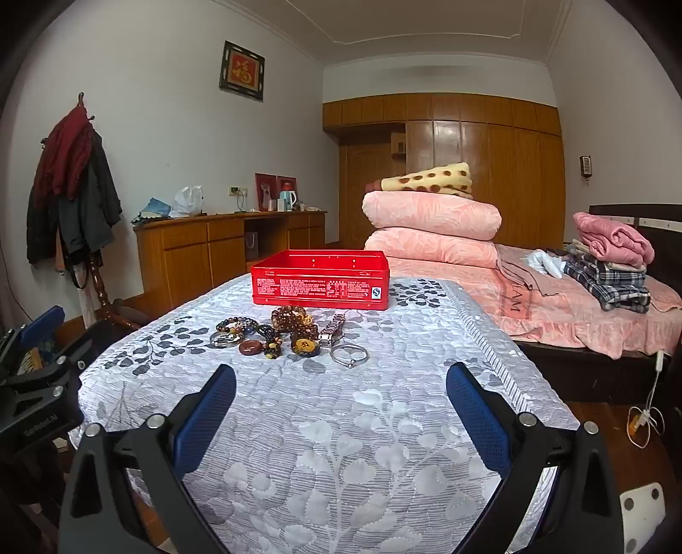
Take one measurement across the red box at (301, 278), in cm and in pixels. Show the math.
Actual span: about 23.6 cm
Opposite edges: (251, 277), (389, 280)
Apparent span = sqrt((389 - 251)^2 + (280 - 277)^2) = 138 px
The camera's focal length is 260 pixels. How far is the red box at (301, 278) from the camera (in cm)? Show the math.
Depth = focal length * actual span / apparent span = 260 * 23.6 / 138 = 44.5 cm
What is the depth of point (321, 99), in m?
3.41
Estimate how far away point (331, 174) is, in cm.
406.7
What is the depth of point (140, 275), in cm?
158.4
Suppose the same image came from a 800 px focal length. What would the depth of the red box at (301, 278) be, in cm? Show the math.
Depth = focal length * actual span / apparent span = 800 * 23.6 / 138 = 136.8 cm
